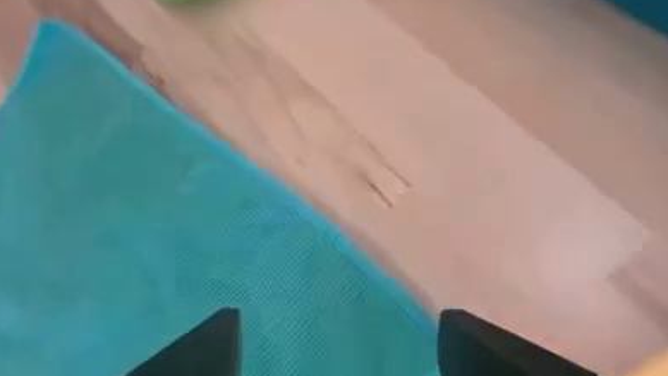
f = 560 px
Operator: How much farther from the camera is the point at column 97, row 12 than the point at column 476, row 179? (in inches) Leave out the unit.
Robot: 4.3
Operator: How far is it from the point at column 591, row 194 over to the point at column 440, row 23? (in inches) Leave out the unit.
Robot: 3.7
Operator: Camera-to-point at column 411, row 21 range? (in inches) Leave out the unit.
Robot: 9.7
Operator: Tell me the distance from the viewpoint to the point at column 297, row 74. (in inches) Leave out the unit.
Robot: 10.1
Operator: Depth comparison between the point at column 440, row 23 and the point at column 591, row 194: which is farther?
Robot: point at column 440, row 23
